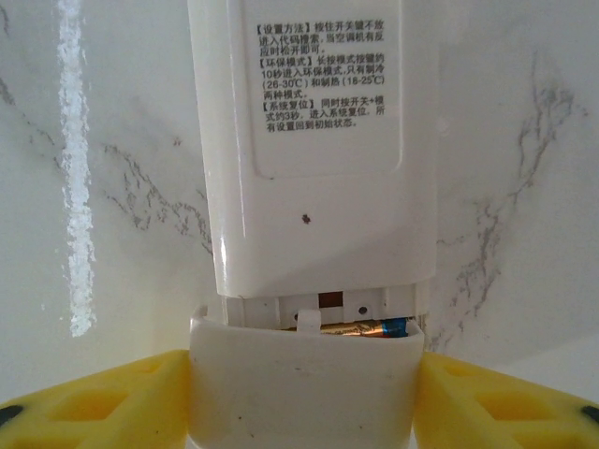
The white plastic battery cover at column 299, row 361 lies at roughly 79 millimetres from the camera.
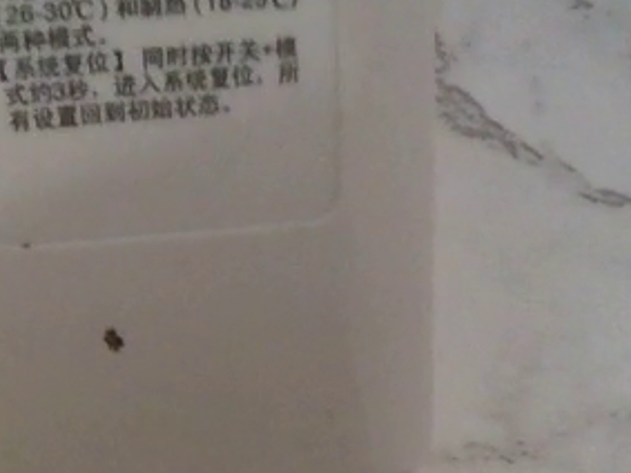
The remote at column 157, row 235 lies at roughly 73 millimetres from the camera.
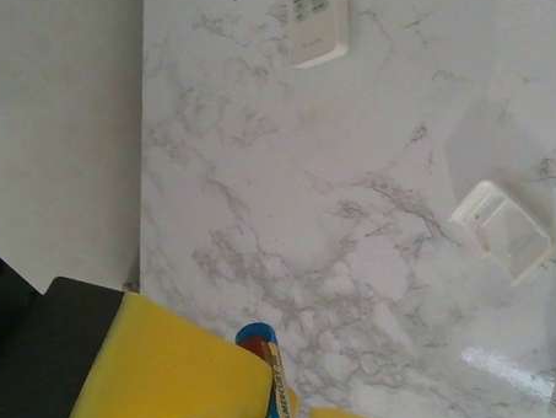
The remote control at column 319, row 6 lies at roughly 366 millimetres from the camera.
